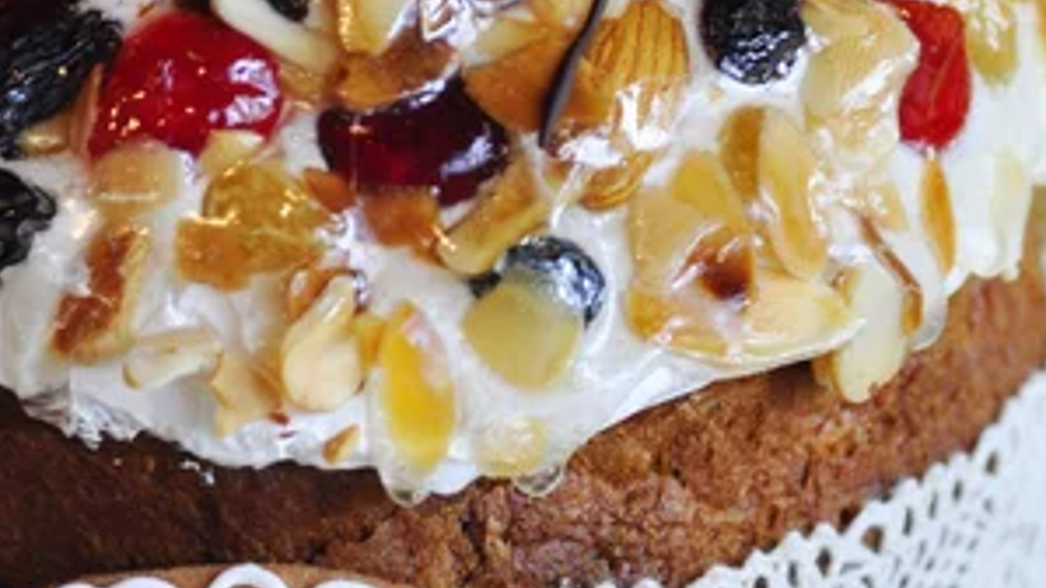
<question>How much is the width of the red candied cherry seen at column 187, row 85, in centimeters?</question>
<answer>The red candied cherry seen at column 187, row 85: about 1.6 cm.</answer>
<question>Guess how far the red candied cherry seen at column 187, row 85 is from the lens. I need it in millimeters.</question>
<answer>I'd say 407 mm.</answer>
